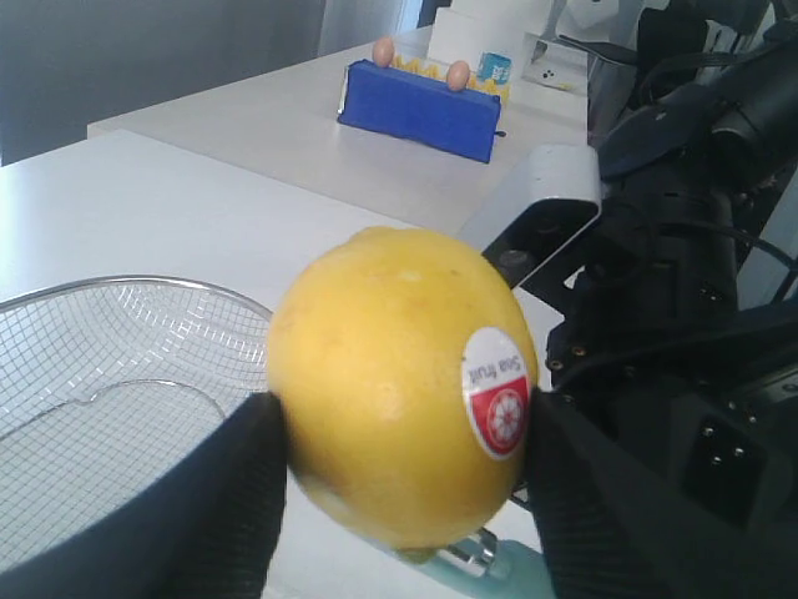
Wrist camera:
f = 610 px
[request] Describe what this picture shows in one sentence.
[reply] Dark gripper fingers hold a yellow fruit with a sticker above a white surface, with a wire mesh basket on the left, black robotic equipment on the right and a blue container in the background.
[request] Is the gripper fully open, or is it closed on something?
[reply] closed on a yellow fruit
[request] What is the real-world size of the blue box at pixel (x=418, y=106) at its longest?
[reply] 28.0 cm
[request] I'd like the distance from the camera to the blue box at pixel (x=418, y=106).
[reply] 109.4 cm
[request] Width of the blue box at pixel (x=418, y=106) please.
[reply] 11.4 cm
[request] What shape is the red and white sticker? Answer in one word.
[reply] oval
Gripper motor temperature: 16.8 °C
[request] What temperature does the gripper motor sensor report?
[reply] 16.8 °C
